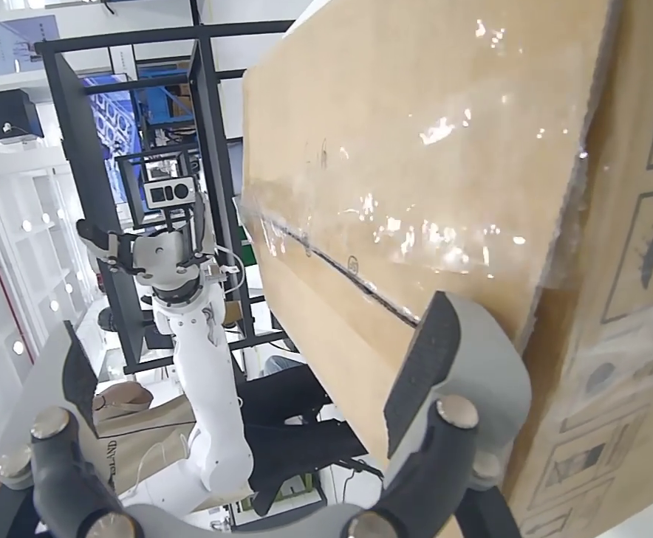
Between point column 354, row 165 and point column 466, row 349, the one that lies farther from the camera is point column 354, row 165.
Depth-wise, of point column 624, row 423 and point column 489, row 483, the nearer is point column 489, row 483.
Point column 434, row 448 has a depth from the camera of 0.07m.
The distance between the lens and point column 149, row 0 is 3.35m.
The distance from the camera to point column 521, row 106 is 0.09m.
